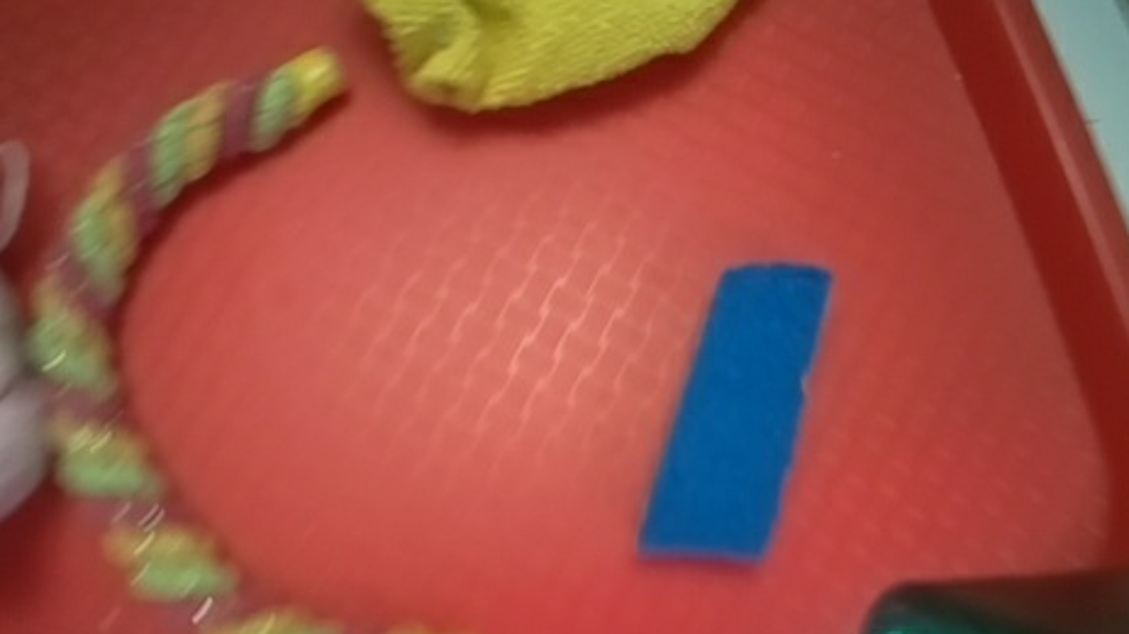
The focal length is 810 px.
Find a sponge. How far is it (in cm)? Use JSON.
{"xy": [740, 410], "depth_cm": 18.0}
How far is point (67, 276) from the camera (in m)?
0.194
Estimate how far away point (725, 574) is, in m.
0.192
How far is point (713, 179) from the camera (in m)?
0.202
